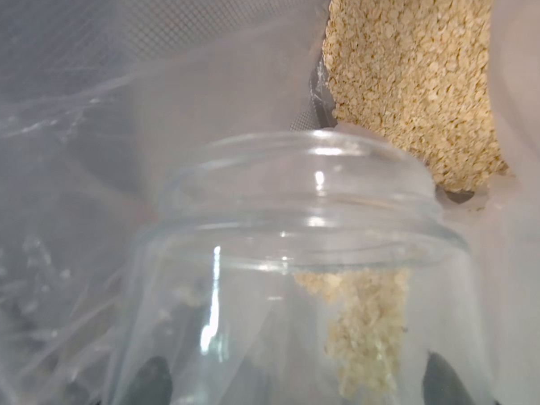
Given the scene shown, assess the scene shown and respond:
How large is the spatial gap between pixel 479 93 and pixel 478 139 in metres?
0.036

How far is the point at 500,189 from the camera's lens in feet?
0.827

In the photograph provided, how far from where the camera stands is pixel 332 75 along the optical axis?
0.275 m

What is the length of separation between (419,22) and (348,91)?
0.244ft

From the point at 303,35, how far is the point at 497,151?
0.188 m

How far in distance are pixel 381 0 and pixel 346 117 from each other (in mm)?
92

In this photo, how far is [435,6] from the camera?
8.39 inches

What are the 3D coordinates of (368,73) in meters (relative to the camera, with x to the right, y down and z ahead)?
(0.086, -0.104, 0.253)

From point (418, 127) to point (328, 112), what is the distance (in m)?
0.086

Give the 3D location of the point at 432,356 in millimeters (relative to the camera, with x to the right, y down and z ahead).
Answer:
(50, 44, 88)

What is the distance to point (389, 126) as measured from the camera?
0.265m

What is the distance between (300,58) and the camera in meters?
0.261

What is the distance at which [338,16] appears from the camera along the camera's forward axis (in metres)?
0.253

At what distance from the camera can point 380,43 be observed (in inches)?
9.31

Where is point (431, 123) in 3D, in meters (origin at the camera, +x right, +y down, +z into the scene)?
(0.143, -0.066, 0.254)

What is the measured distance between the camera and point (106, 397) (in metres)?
0.079

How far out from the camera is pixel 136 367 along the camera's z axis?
0.290ft
